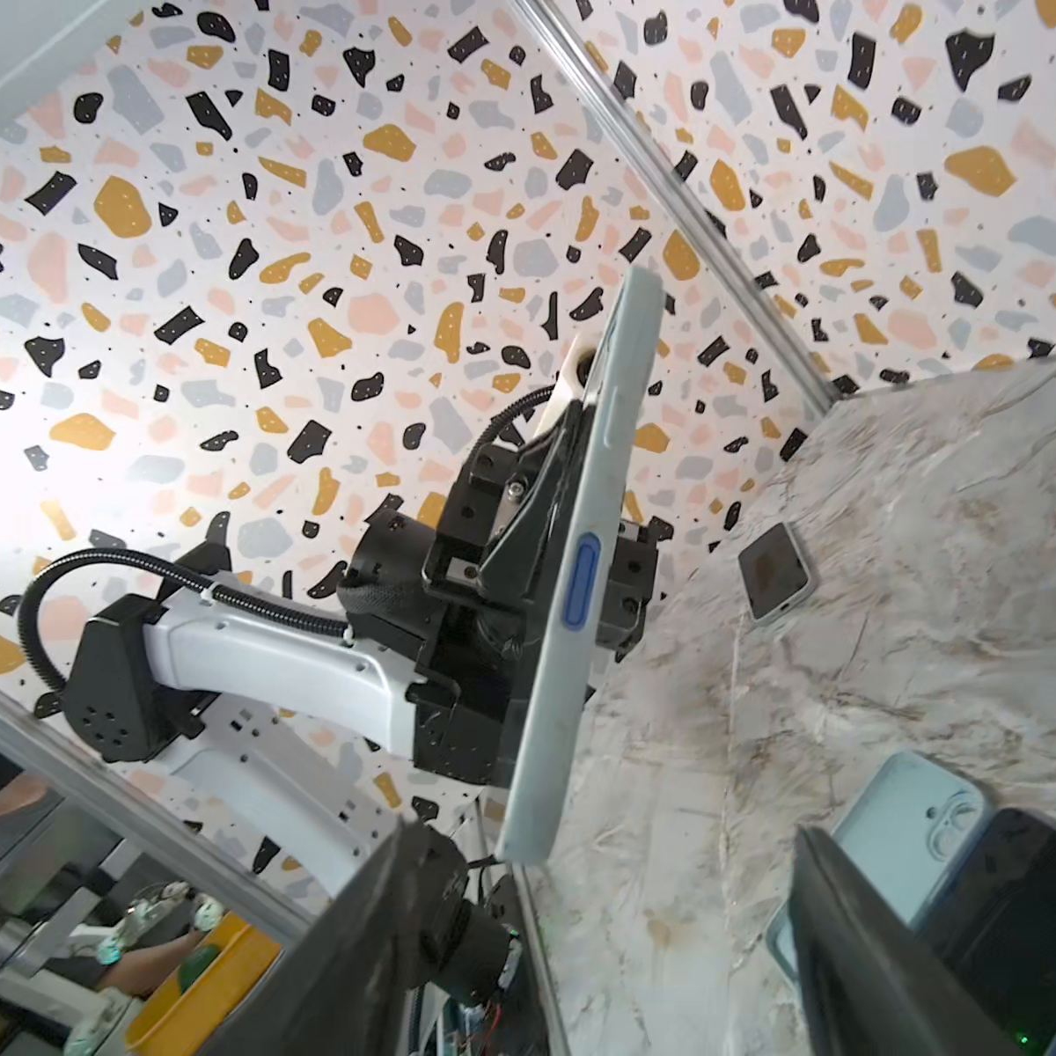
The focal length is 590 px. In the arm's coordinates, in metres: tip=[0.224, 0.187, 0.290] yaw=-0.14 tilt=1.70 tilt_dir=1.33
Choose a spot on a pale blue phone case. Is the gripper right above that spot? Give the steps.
Pale blue phone case: pixel (908, 830)
Spot straight below the gripper: below the image
Error right in the image ~ 0.013 m
Error up in the image ~ 0.217 m
Image right, in the arm's axes = (cos(yaw), sin(yaw)) = (cos(-0.14), sin(-0.14)) = (0.990, -0.140)
Image up, in the arm's axes = (-sin(yaw), cos(yaw)) = (0.140, 0.990)
Move = error right * image right + error up * image up = 0.013 * (0.990, -0.140) + 0.217 * (0.140, 0.990) = (0.043, 0.213) m
New position = tip + move = (0.224, 0.187) + (0.043, 0.213) = (0.267, 0.400) m
Length of the move = sqrt(0.043**2 + 0.213**2) = 0.217 m
Lined up (within 0.02 m)? 0.217 >= 0.02, so no
